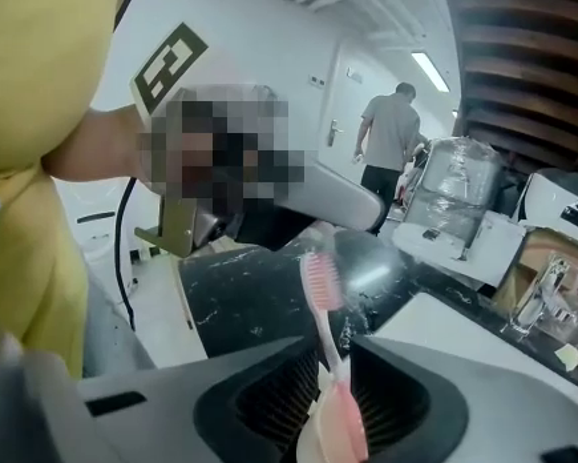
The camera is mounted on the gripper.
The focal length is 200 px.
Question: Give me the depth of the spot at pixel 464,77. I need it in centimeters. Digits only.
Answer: 114.1

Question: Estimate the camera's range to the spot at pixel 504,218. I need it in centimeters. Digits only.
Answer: 62.7

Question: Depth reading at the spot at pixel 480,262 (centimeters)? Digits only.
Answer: 70.6

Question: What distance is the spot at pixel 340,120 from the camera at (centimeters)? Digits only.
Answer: 236.4

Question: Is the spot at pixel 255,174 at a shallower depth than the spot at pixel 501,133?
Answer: Yes

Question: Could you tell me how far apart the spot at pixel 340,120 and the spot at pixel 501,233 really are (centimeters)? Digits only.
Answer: 229.8

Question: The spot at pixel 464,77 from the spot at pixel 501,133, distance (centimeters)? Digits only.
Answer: 73.1

